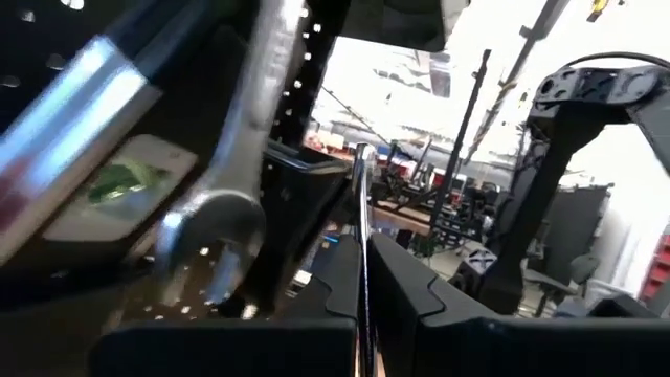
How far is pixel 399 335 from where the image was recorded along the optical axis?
0.069m

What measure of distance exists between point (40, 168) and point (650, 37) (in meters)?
3.642

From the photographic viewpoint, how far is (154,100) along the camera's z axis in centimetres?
7.7

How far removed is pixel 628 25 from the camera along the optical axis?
2588 mm

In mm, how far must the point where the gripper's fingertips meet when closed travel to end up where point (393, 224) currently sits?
1885

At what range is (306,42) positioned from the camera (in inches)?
11.71

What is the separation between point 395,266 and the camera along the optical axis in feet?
0.262

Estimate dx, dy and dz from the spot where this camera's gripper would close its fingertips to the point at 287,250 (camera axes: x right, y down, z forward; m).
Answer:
(-0.038, 0.014, 0.079)

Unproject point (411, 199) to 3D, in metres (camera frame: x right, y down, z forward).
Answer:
(0.511, 0.057, 2.326)

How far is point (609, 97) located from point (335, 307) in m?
0.398

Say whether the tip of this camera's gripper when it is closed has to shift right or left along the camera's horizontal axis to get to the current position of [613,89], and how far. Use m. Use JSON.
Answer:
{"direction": "right", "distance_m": 0.261}

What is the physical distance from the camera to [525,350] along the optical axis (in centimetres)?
3.6

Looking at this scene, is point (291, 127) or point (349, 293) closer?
point (349, 293)

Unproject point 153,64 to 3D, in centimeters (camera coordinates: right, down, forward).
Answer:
(-4.0, -2.8, 7.3)

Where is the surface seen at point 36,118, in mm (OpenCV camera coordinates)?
(-65, -16, 72)

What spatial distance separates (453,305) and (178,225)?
65mm

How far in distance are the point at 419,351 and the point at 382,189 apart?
2070mm

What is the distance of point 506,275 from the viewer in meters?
0.416

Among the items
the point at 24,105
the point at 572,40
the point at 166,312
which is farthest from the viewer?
the point at 572,40

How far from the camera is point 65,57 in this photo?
149mm

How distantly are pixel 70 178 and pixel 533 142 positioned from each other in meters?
0.453

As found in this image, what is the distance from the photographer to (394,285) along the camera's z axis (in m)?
0.073

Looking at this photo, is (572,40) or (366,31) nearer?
(366,31)

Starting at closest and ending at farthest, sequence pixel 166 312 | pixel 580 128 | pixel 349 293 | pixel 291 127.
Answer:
pixel 349 293, pixel 166 312, pixel 291 127, pixel 580 128

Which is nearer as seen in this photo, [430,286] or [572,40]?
[430,286]

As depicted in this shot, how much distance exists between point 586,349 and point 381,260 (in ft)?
0.167

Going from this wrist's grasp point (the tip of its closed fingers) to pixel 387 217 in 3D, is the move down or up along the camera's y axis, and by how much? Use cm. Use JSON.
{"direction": "down", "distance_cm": 13.2}
